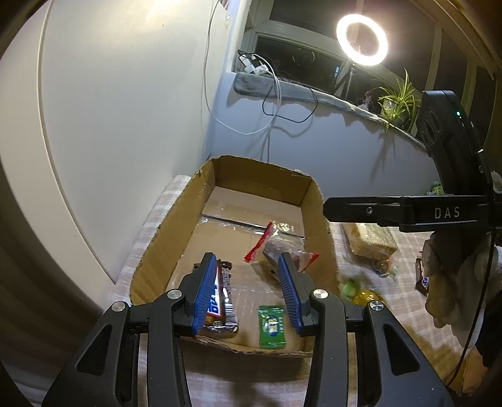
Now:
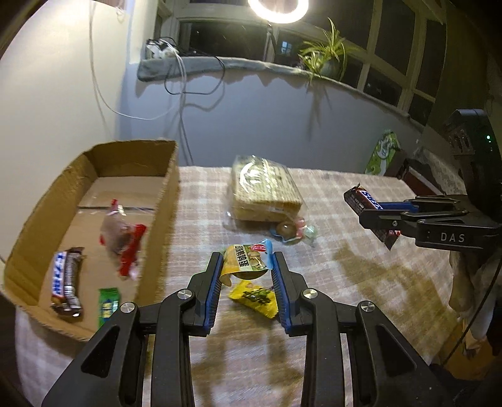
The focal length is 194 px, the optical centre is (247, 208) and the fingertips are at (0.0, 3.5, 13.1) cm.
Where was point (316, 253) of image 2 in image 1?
[396, 285]
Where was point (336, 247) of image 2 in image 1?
[408, 283]
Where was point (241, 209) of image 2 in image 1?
[361, 248]
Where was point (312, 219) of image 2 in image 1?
[399, 261]
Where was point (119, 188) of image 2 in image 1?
[247, 205]
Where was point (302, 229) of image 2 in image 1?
[391, 267]
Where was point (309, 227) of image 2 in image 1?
[395, 265]
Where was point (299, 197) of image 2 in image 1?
[396, 244]
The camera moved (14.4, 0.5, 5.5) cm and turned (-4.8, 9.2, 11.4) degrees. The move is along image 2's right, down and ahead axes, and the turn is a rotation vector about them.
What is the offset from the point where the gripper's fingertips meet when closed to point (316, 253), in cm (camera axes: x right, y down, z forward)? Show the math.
Match in image 1: (396, 285)
Lens distortion: too large to triangulate
Estimated depth ≈ 22.3 cm
Right of the camera ≈ 8.5 cm
Down from the camera ≈ 5.6 cm
From the fingertips = (right, down, depth) - fingertips = (8.5, 5.6, 22.3) - (0.0, 3.5, 13.1) = (8.5, 2.1, 9.2) cm
Would the fingertips close on that exact spot? no
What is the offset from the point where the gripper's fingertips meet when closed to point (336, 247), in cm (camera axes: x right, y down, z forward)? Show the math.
Match in image 1: (408, 283)
Lens distortion: too large to triangulate
Estimated depth ≈ 23.2 cm
Right of the camera ≈ 11.8 cm
Down from the camera ≈ 5.3 cm
From the fingertips = (right, down, depth) - fingertips = (11.8, 5.3, 23.2) - (0.0, 3.5, 13.1) = (11.8, 1.8, 10.1) cm
Would the fingertips close on that exact spot? no
